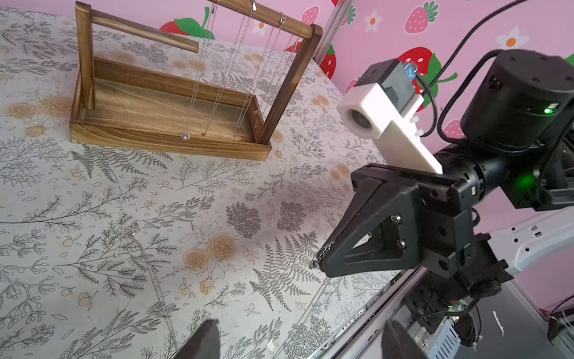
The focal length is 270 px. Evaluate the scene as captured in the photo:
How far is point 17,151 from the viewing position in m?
0.373

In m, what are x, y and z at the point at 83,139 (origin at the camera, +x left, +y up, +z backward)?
(0.284, 0.054, -0.408)

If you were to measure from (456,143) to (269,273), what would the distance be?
11.69 inches

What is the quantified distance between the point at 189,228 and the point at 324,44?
81.7 centimetres

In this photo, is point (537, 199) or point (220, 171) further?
point (220, 171)

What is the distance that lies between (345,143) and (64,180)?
1.816ft

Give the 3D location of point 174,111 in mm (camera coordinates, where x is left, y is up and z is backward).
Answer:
(204, 117, -518)

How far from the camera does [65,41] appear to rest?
515 millimetres

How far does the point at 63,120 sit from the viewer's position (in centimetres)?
42.4

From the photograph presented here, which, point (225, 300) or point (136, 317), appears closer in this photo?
point (136, 317)

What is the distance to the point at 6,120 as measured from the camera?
391 mm

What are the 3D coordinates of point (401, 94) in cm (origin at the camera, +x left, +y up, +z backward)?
(-7.6, 5.3, -17.6)

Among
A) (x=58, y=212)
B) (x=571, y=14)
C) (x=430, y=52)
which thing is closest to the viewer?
(x=58, y=212)

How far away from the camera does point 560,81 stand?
0.565ft

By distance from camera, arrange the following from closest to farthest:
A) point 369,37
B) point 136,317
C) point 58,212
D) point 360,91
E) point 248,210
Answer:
point 360,91 → point 136,317 → point 58,212 → point 248,210 → point 369,37

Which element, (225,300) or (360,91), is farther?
(225,300)

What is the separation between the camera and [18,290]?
297 millimetres

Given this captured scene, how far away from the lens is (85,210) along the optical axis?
36.5cm

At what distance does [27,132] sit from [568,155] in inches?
24.41

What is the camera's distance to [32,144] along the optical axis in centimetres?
38.6

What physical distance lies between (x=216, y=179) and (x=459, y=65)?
2.214 ft

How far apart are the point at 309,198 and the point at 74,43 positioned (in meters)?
0.504

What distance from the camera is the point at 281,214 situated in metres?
0.482
